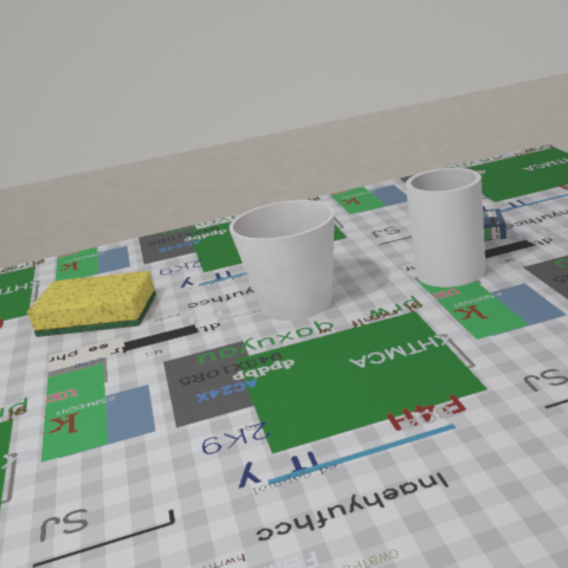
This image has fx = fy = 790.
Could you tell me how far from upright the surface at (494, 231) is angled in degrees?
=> 0 degrees
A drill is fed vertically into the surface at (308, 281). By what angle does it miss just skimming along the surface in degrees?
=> 10 degrees
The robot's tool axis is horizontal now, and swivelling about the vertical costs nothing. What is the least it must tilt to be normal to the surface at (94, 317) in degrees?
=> 3 degrees
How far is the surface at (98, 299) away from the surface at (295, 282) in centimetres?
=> 18 cm
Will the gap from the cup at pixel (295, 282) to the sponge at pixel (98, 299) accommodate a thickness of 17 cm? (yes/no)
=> no
